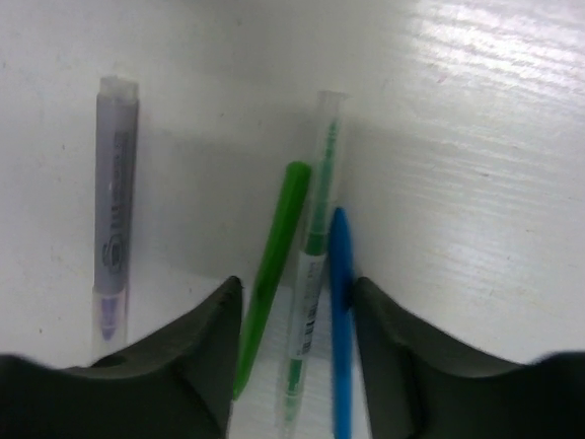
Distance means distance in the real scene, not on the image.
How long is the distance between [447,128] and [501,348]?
89 mm

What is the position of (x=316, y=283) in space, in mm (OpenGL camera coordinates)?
(9, -24, -148)

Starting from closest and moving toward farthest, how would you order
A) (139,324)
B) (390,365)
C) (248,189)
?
(390,365), (248,189), (139,324)

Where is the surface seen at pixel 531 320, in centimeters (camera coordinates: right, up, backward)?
(8.8, -3.7, -14.3)

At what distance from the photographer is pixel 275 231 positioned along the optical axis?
0.141 meters

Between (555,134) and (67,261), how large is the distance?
0.181 meters

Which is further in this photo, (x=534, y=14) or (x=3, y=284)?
(x=3, y=284)

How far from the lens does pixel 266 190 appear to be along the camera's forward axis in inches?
5.39

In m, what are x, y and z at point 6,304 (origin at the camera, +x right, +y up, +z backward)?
(-0.127, -0.038, -0.178)

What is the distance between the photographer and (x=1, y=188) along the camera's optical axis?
15.2cm

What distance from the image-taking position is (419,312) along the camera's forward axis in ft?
0.487

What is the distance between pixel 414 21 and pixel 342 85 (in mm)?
26

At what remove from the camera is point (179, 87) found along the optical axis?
0.127 meters

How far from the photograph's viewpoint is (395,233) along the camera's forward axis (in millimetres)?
137

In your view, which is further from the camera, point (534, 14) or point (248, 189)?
point (248, 189)

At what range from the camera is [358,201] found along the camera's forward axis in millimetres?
134

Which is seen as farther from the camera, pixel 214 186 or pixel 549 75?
pixel 214 186

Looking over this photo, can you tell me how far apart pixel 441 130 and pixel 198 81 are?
0.252 ft

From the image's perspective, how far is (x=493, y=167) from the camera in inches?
4.83

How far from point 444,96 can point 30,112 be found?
136 millimetres

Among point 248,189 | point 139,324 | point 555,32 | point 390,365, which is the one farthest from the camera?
point 139,324

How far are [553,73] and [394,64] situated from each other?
44 millimetres

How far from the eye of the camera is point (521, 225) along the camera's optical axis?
12.9 centimetres
